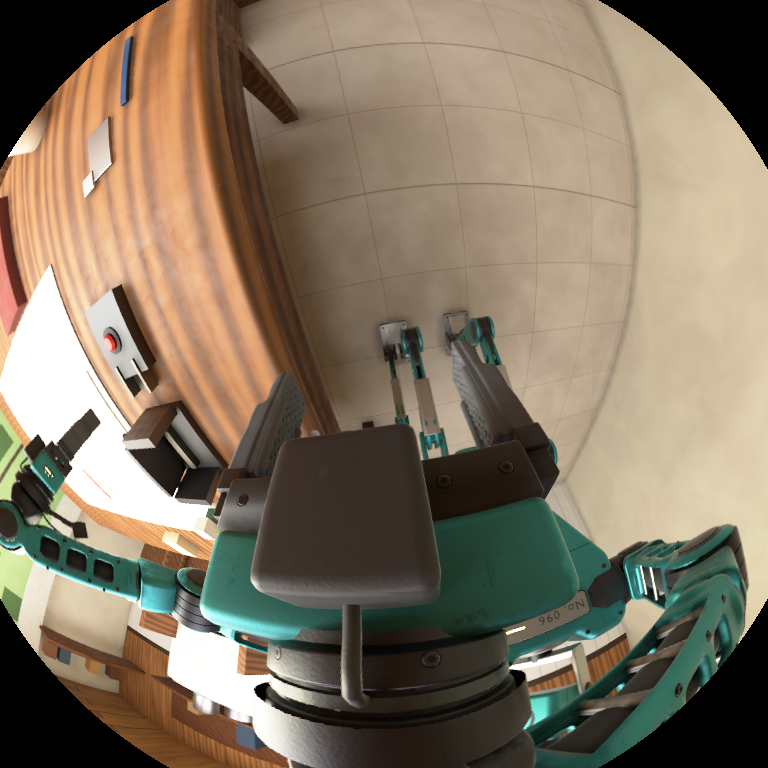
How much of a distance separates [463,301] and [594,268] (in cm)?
76.6

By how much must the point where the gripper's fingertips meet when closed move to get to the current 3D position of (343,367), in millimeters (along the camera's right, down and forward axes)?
(-183, -72, 1068)

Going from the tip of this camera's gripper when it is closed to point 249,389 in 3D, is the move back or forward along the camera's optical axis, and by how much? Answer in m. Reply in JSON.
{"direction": "forward", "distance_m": 0.173}

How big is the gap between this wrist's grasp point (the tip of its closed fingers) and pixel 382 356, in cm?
105.3

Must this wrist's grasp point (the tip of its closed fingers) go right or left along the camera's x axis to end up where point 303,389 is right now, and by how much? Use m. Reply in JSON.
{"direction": "left", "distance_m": 0.116}

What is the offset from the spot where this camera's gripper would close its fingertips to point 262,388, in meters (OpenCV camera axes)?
(-0.157, 0.011, 0.173)

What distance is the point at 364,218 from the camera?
2.803 feet

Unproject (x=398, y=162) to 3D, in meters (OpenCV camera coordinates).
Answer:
(0.053, -0.807, 0.729)

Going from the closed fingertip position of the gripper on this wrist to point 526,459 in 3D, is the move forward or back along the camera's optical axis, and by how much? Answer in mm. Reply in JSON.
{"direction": "back", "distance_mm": 93}

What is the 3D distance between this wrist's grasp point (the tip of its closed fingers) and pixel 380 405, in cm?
121.7

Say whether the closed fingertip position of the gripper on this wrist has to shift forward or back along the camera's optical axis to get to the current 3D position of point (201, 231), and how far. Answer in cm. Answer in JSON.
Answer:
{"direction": "forward", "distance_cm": 5.0}

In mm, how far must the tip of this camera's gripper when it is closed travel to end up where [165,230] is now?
304

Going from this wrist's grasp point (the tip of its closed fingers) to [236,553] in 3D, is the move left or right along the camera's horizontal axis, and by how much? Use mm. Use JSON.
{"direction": "left", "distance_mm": 34}

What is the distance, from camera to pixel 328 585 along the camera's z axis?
0.100ft

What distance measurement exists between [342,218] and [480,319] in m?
0.631

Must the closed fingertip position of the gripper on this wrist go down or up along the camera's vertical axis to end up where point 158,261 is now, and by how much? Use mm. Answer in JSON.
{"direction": "up", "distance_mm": 144}

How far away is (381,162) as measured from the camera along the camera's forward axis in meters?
0.727

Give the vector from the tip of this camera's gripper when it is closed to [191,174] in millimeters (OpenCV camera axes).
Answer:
(-201, -220, 8)

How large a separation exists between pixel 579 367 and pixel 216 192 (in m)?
1.757

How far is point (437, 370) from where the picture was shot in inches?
49.74
